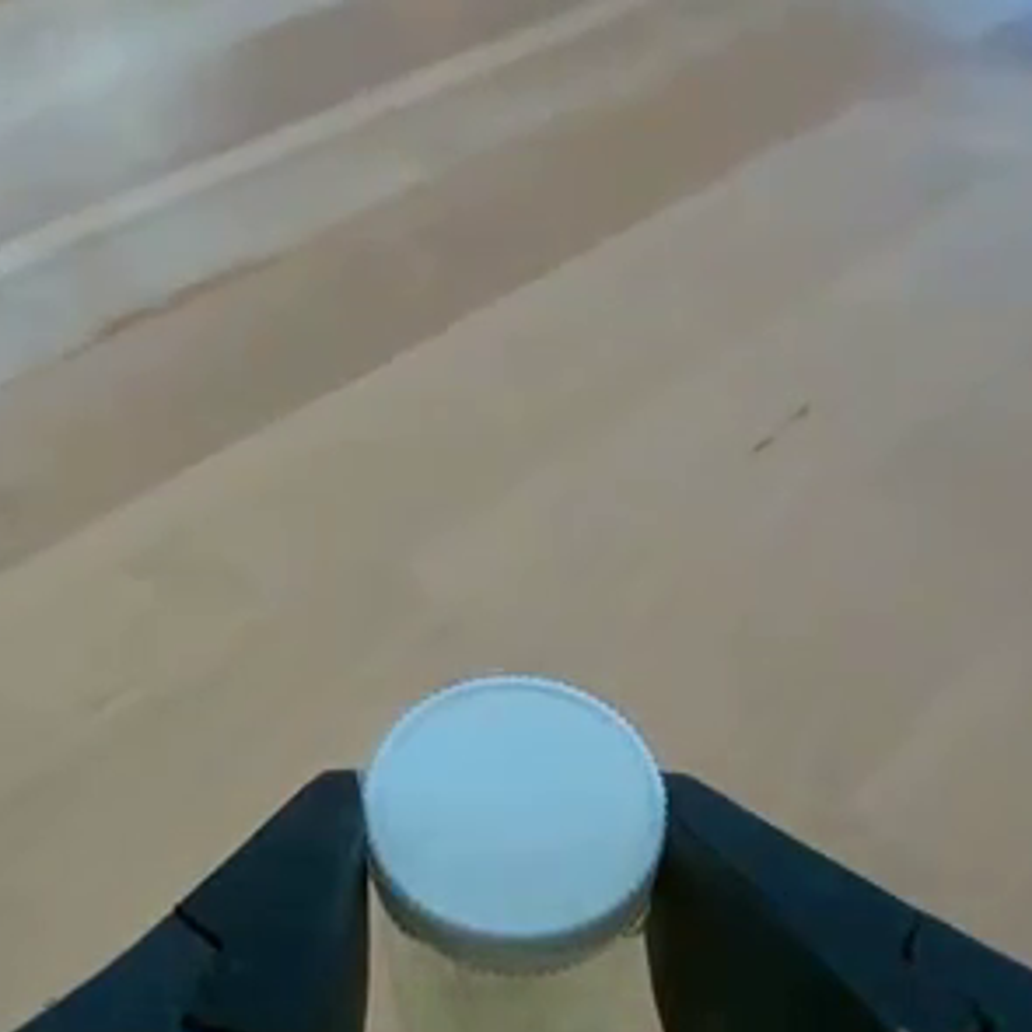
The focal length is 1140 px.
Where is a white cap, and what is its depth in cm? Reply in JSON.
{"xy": [512, 781], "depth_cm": 10.0}
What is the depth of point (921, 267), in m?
0.30
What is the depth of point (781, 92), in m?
0.35
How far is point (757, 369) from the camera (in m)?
0.28
